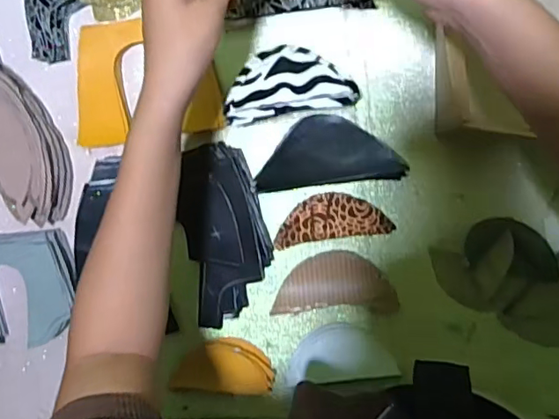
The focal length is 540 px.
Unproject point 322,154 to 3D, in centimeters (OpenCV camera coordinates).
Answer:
(4.2, -5.4, 53.0)

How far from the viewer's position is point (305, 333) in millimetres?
582

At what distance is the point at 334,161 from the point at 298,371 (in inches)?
8.51

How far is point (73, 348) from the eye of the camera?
1.220ft

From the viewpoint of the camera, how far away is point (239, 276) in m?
0.560

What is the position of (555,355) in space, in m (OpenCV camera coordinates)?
(0.277, 0.146, 0.555)

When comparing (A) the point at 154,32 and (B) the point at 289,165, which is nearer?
(A) the point at 154,32

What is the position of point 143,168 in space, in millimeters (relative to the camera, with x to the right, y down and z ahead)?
(-95, -29, 372)

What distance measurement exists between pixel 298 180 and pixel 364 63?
0.141 metres

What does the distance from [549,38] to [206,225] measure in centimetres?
34.8

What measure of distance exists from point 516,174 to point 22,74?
53.7cm

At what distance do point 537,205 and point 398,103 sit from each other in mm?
169

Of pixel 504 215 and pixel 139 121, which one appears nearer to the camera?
pixel 139 121

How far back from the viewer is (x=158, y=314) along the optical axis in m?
0.390

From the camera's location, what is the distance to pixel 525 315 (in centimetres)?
55.6

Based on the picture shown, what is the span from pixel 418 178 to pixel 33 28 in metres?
0.435

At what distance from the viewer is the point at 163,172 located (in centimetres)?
37.9

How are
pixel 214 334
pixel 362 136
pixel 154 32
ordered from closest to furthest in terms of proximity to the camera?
pixel 154 32 → pixel 362 136 → pixel 214 334

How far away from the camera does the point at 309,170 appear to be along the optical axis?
1.747 ft

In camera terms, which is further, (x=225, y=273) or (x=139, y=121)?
(x=225, y=273)

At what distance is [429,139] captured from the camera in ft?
1.811

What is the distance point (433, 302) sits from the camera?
22.23 inches

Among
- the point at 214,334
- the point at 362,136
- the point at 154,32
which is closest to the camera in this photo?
the point at 154,32
